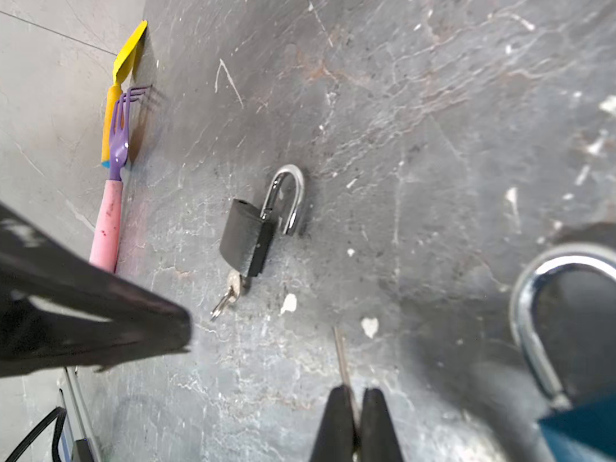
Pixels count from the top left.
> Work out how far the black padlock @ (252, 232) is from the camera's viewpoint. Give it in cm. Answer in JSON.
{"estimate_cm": 19.4}
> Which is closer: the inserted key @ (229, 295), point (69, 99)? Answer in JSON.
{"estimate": "inserted key @ (229, 295)"}
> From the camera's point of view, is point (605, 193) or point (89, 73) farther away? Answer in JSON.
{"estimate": "point (89, 73)"}
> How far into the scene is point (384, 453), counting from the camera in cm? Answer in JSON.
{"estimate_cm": 7.1}
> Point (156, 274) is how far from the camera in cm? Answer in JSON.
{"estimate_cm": 34.0}
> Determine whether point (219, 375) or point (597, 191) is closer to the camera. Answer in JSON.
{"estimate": "point (597, 191)"}
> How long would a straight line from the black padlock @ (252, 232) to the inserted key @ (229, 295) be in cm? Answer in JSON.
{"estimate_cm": 4.1}
